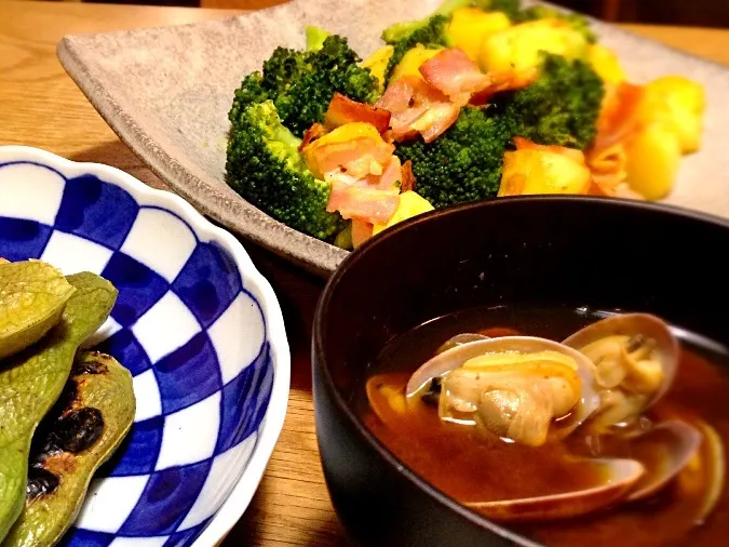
| the clam shell @ (515, 346) vs the cooked bacon piece @ (416, 109) nearer camera | The clam shell. |
| the cooked bacon piece @ (416, 109) grasp width | 2.4 centimetres. |
| true length of the clam shell @ (515, 346) | 3.5 centimetres. |
| the green broccoli @ (307, 82) camera distance | 37.1 centimetres. |
